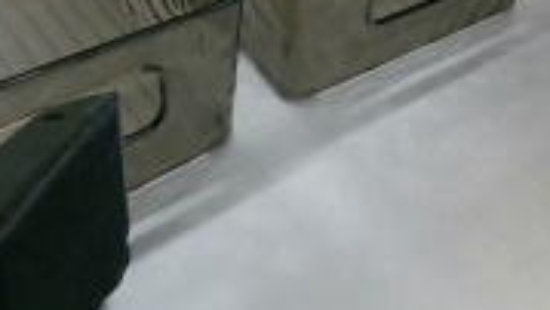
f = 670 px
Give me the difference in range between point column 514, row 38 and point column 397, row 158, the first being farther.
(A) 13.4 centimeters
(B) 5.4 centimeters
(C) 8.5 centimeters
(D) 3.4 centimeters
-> B
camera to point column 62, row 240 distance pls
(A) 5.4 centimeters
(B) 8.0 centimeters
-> B
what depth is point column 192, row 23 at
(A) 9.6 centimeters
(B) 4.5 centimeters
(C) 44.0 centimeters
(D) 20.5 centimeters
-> D
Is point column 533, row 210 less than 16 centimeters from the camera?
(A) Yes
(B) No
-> B
